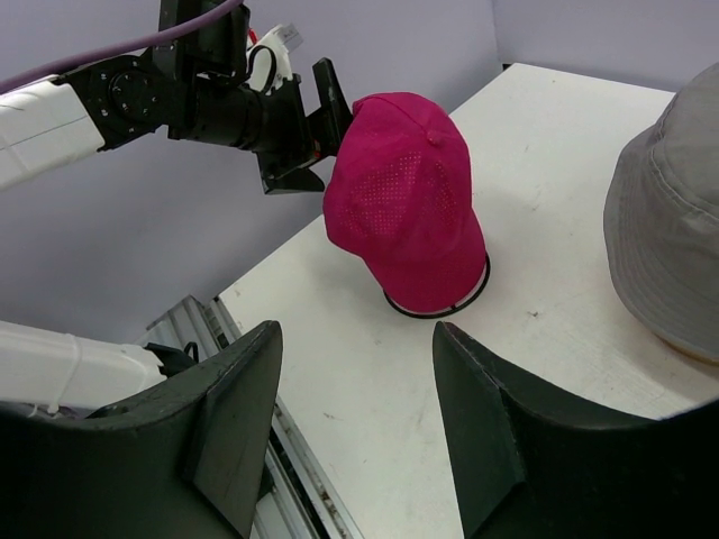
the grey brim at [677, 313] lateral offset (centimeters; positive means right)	+25.6
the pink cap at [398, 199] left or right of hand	right
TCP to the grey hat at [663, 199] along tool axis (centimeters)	15.1
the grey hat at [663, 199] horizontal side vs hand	right
